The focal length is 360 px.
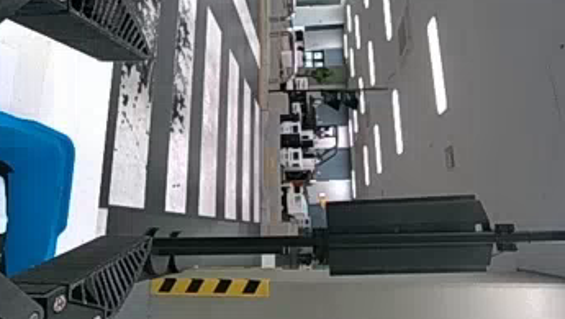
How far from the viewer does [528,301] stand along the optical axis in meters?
2.161

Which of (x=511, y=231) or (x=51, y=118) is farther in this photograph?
(x=511, y=231)

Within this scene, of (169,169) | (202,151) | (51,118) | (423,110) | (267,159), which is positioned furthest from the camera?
(267,159)

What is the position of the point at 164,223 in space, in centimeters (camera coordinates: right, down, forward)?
(-87.0, 47.0, 261.9)

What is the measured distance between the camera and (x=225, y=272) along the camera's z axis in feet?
8.656

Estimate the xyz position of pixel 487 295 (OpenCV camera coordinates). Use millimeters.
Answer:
(1233, 819, 2184)

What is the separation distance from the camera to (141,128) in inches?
90.82

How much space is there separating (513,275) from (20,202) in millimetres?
2927

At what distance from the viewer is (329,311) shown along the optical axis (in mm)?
2233

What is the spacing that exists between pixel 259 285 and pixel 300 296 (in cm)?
26.8

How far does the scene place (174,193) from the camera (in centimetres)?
280.9

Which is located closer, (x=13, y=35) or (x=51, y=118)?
(x=13, y=35)

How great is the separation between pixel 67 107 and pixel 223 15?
4.224 meters

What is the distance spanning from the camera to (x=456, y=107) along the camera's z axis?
3.809 metres

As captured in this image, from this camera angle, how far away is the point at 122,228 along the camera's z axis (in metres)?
2.055

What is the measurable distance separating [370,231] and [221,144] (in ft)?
9.174

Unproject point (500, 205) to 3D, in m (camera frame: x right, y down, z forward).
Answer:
(1.829, 0.384, 3.021)

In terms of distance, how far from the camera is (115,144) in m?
2.002

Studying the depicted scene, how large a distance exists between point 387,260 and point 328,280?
30.71 inches

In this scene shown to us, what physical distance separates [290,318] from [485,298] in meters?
1.183

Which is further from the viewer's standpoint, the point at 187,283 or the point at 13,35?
the point at 187,283

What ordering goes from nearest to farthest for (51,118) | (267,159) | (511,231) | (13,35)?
(13,35) → (51,118) → (511,231) → (267,159)

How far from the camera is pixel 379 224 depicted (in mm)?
1642
